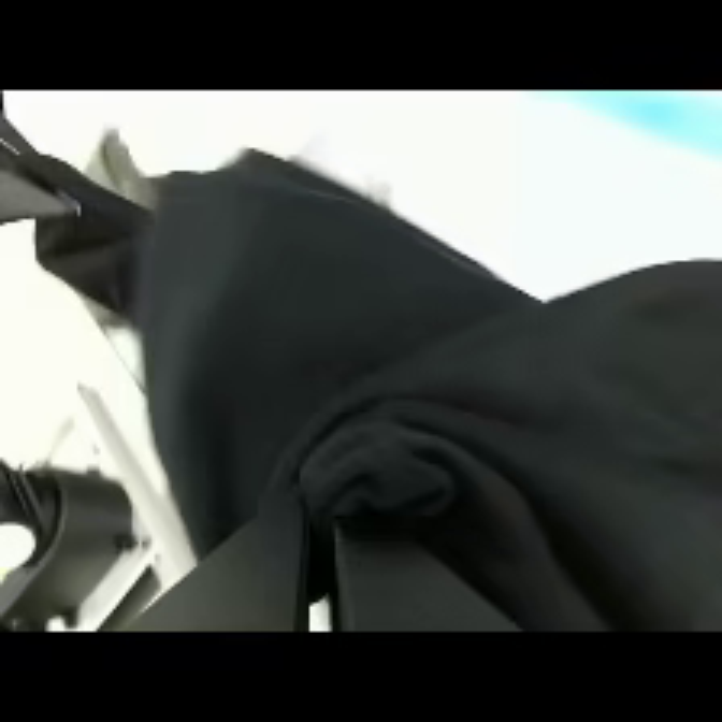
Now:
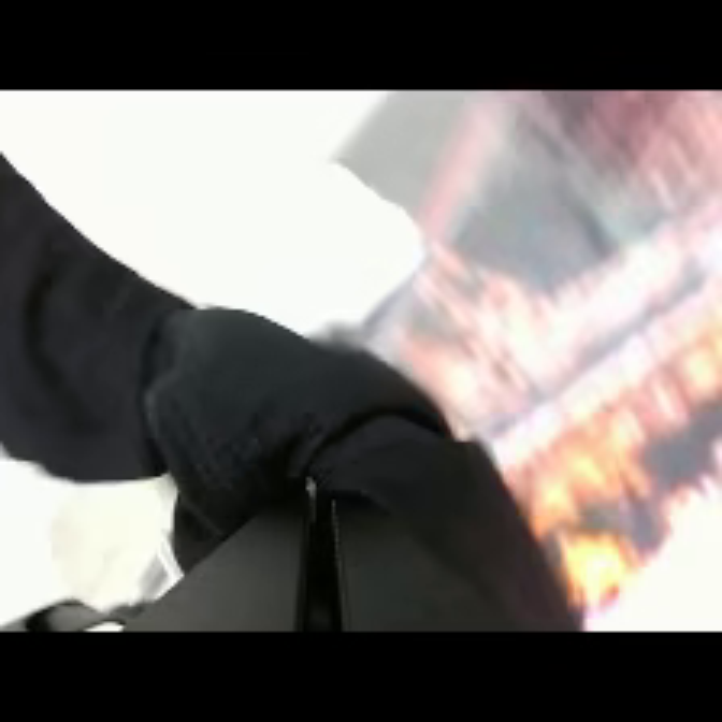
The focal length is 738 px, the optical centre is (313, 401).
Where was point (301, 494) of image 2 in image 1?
on the gripper
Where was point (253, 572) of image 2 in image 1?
on the gripper
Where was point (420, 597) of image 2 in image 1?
on the gripper
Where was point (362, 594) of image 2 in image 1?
on the gripper
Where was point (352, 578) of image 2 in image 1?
on the gripper
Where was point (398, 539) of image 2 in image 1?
on the gripper
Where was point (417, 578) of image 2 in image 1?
on the gripper
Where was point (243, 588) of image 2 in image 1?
on the gripper
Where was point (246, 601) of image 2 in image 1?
on the gripper
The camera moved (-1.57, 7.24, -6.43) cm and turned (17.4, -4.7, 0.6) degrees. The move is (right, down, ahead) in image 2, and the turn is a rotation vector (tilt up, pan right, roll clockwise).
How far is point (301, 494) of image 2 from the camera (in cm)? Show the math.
In image 1: it moves with the camera, so can't triangulate
Estimated depth ≈ 18.3 cm
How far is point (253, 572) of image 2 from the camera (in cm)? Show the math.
In image 1: it moves with the camera, so can't triangulate
Estimated depth ≈ 13.8 cm
